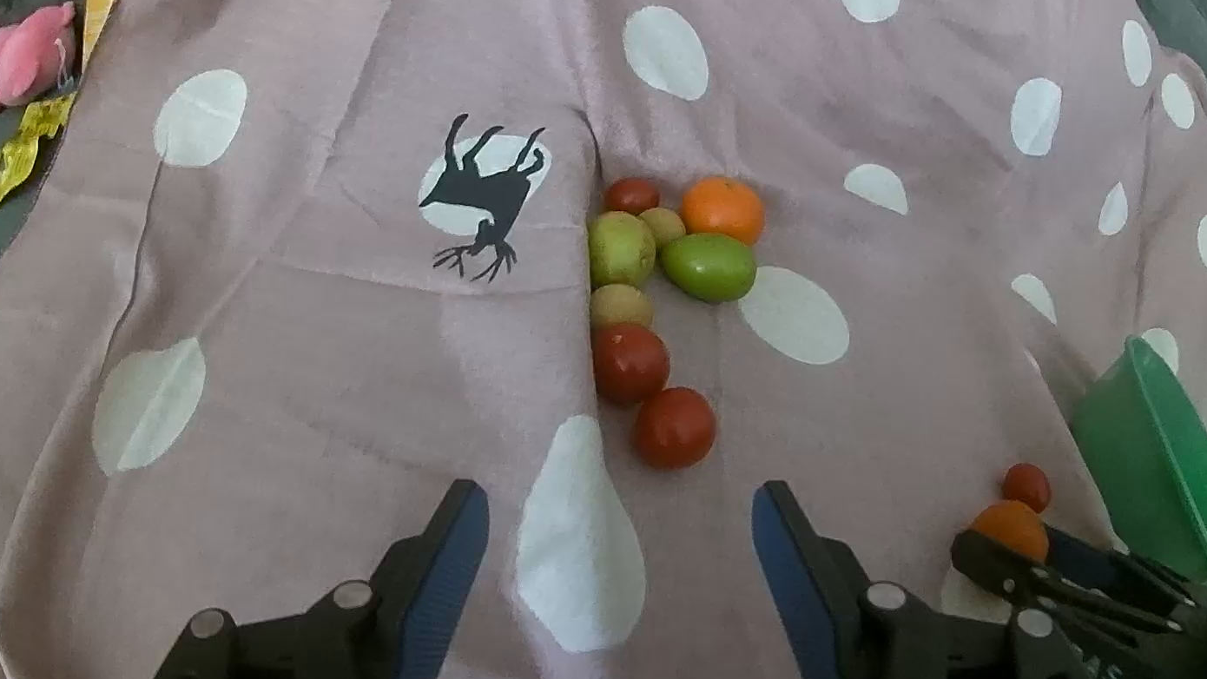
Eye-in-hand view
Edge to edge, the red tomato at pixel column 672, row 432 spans 2.9 cm.
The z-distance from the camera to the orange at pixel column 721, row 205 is 26.0 cm.
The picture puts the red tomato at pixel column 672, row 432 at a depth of 17.9 cm.
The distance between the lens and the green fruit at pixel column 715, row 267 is 24.2 cm.
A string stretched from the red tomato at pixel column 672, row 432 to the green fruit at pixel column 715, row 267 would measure 9.5 cm.
